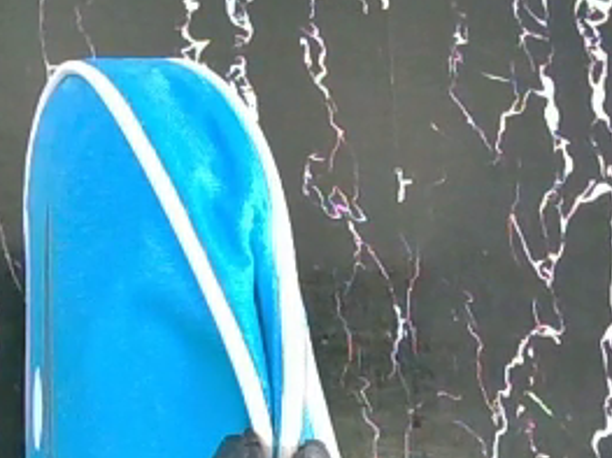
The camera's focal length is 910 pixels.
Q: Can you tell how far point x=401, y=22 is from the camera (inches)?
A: About 18.0 inches.
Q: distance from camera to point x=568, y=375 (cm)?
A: About 45.4 centimeters.
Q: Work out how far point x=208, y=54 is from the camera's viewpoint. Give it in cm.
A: About 41.1 centimeters.
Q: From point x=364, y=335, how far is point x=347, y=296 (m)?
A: About 0.019 meters.
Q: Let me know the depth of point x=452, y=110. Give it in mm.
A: About 459 millimeters.
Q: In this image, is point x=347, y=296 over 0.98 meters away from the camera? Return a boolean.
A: False
